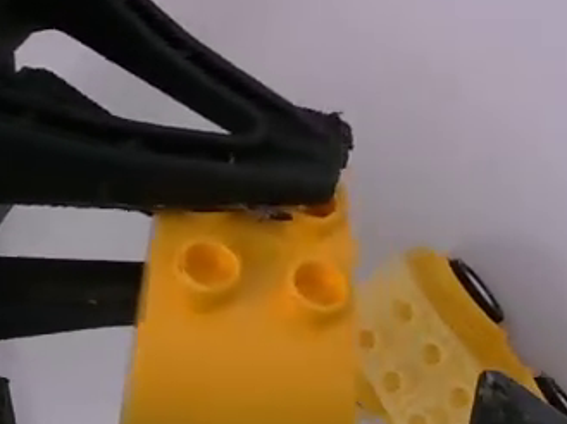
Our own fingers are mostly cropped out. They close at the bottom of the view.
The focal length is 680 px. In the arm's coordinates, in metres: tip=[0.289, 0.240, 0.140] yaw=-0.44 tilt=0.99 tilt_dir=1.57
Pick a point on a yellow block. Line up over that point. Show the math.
Yellow block: at (238, 405)
Going straight down, the gripper lands at: (244, 412)
Gap right in the image ≈ 0.002 m
Gap up in the image ≈ 0.001 m
Image right, in the arm's axes = (cos(yaw), sin(yaw)) = (cos(-0.44), sin(-0.44)) = (0.905, -0.426)
Image up, in the arm's axes = (-sin(yaw), cos(yaw)) = (0.426, 0.905)
Move = gap right × image right + gap up × image up = 0.002 × (0.905, -0.426) + 0.001 × (0.426, 0.905) = (0.002, 0.000) m
Goal = tip + move = (0.289, 0.240) + (0.002, 0.000) = (0.291, 0.240) m
Length of the move = √(0.002² + 0.000²) = 0.002 m
Already lined up (within 0.02 m)? 0.002 < 0.02, so yes
